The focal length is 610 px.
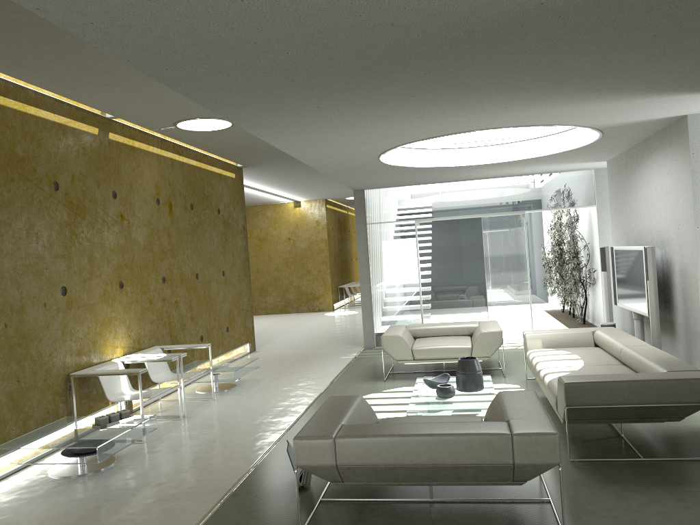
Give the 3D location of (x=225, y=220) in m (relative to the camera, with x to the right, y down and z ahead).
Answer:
(-2.04, -0.69, 9.92)

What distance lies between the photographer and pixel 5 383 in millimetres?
4947

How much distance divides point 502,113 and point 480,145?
3.04 m

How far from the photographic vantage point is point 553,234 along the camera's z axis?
11.5 m

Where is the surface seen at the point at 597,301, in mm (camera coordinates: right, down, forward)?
(4099, 650, 10027)

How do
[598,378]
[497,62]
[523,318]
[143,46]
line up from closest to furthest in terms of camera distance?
[143,46] → [497,62] → [598,378] → [523,318]

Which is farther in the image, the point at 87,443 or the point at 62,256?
the point at 62,256

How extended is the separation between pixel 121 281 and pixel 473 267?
18.3 feet

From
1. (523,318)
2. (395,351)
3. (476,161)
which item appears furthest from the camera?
(523,318)

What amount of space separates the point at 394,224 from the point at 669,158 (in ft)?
15.5

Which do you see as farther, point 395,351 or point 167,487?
point 395,351

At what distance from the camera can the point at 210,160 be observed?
373 inches

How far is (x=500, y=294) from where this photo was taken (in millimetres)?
9914

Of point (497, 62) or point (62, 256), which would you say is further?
point (62, 256)

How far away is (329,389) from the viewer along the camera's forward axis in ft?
23.9

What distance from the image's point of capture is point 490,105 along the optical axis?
480 centimetres

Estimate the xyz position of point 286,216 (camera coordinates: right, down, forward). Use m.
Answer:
(-1.87, -1.36, 17.93)

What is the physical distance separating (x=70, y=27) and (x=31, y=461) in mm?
3470

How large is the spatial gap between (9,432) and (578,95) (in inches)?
208

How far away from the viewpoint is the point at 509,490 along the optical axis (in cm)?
393

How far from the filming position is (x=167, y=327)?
7749 millimetres

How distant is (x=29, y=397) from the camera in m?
5.21

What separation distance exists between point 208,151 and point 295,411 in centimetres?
448
